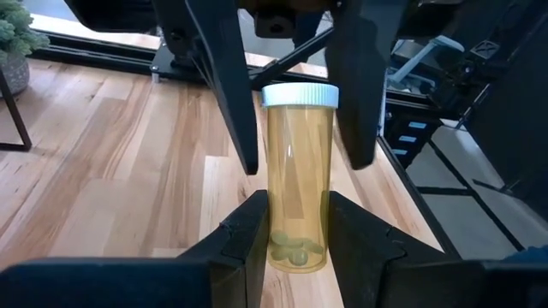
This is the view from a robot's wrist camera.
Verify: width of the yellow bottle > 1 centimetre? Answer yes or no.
yes

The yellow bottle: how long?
6.4 centimetres

